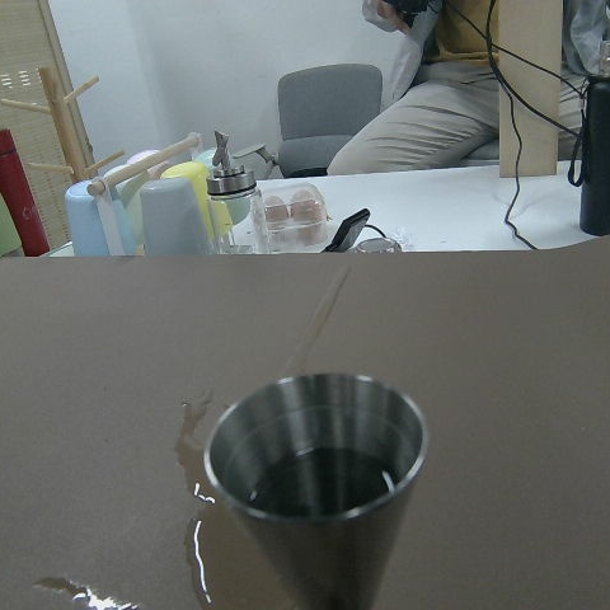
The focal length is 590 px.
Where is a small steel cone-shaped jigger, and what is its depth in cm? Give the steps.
Location: (329, 559)
Endpoints: (205, 447), (404, 518)
Size in pixels = √((404 − 205)² + (518 − 447)²) = 211 px
Actual size ≈ 4.6 cm
Depth = focal length × actual size / size in pixels = 590 × 4.6 / 211 = 12.9 cm
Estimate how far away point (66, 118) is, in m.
0.93
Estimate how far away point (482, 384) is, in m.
0.33
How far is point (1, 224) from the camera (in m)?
0.75
